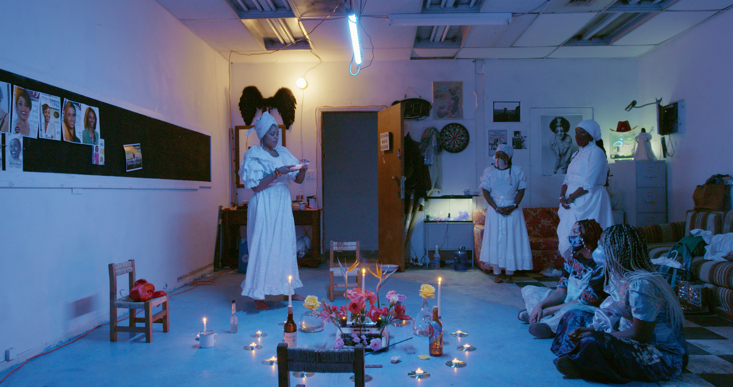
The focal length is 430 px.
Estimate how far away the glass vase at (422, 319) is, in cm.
329.9
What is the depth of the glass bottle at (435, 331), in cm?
292.0
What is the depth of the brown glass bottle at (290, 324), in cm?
276.4
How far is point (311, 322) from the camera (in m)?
3.666
